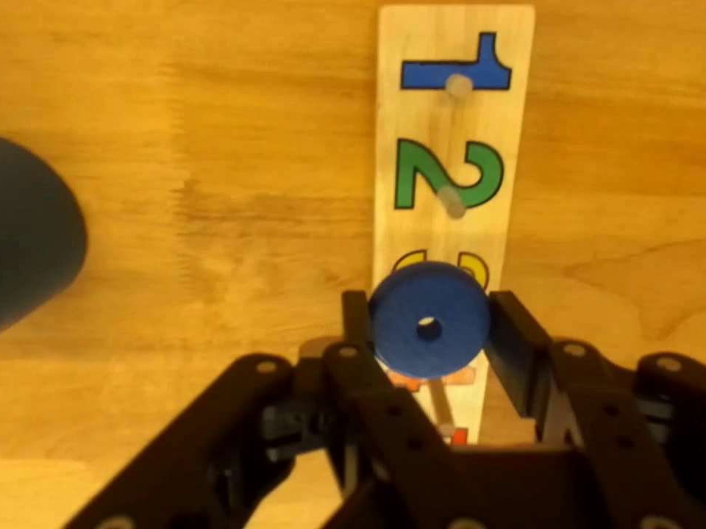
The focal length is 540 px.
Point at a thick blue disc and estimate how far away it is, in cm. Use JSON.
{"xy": [407, 301], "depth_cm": 15.9}
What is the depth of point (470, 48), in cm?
19.2
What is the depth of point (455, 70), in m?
0.195
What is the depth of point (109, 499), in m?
0.081
